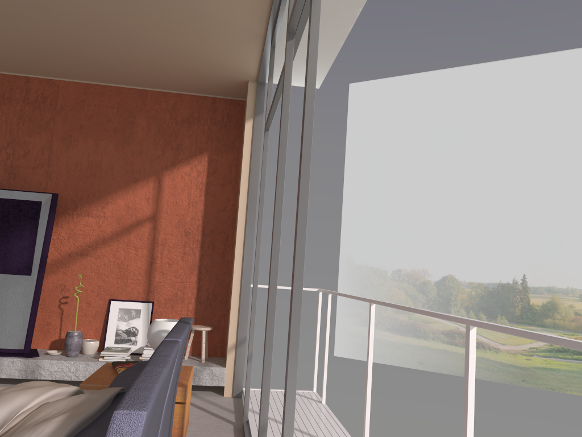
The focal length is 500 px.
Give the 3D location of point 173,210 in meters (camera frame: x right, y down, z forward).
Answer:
(-1.29, -0.08, 5.53)

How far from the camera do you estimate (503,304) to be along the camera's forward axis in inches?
758

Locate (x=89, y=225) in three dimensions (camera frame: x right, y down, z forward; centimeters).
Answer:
(-216, 8, 539)

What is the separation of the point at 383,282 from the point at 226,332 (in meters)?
17.2

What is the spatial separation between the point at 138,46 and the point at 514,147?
18.3 meters

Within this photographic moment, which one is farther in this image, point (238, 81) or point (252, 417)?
point (238, 81)

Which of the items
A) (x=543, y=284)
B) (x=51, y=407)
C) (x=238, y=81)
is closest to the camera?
(x=51, y=407)

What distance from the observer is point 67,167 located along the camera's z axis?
5.42 meters

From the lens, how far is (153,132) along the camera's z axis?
18.3 feet

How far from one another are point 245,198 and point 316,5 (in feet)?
10.6

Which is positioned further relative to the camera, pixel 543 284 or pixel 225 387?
pixel 543 284

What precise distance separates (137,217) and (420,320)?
1743 centimetres

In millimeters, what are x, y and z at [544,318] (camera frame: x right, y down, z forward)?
(9307, 3658, 18484)

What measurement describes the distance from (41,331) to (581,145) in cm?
1922

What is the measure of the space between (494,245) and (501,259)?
0.61 metres

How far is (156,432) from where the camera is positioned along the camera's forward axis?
1587 millimetres

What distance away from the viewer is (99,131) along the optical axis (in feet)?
18.0

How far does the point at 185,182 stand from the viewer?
18.3 ft

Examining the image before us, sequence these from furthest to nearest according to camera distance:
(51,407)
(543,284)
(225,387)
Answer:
(543,284) → (225,387) → (51,407)

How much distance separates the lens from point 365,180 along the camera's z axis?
23.0 metres

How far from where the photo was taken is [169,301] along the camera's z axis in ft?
17.8

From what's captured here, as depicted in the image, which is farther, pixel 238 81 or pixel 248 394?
pixel 238 81

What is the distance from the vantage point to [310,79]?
1920 mm
